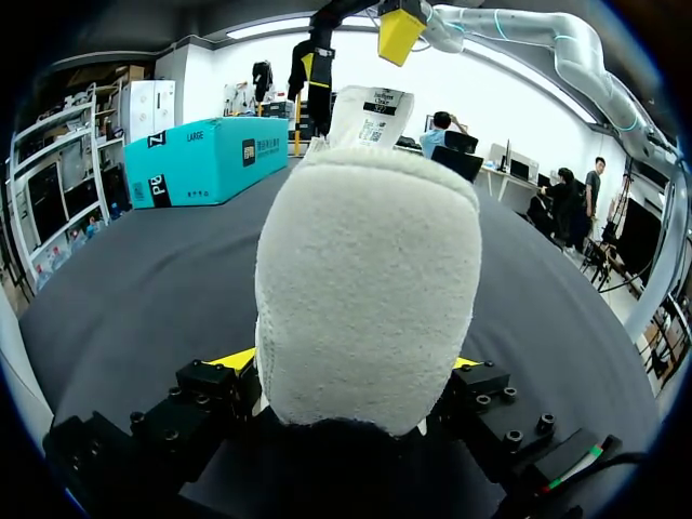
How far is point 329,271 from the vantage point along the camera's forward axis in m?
0.051

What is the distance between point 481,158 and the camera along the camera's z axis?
147.1 cm

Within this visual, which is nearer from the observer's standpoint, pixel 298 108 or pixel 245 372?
pixel 245 372

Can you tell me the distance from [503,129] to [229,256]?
3.888 m

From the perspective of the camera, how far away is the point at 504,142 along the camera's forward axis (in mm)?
2479

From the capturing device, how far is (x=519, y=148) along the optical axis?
247.5cm

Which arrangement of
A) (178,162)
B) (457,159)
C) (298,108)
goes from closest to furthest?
1. (178,162)
2. (457,159)
3. (298,108)

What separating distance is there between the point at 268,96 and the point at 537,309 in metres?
3.356

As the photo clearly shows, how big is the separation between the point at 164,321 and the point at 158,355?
0.033 m

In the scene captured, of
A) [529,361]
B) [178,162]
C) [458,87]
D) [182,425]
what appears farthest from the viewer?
[458,87]

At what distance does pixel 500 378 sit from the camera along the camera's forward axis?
6.1 centimetres

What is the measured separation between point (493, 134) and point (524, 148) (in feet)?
2.268

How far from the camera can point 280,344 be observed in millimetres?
55

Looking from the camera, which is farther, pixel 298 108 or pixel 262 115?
pixel 262 115

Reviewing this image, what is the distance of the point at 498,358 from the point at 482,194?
651 mm

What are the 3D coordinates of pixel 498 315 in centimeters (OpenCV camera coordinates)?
(14.1, 4.6, 17.0)

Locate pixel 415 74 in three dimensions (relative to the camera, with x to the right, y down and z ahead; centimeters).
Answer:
(95.0, -253.7, 213.4)

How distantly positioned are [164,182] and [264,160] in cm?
24.9

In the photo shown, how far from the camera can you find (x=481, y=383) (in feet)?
0.198

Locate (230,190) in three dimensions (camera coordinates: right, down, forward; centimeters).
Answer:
(-21.1, -13.7, 37.2)

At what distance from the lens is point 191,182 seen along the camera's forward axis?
1.062 feet

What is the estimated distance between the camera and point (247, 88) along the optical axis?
93.36 inches

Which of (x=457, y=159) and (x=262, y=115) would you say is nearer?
(x=457, y=159)
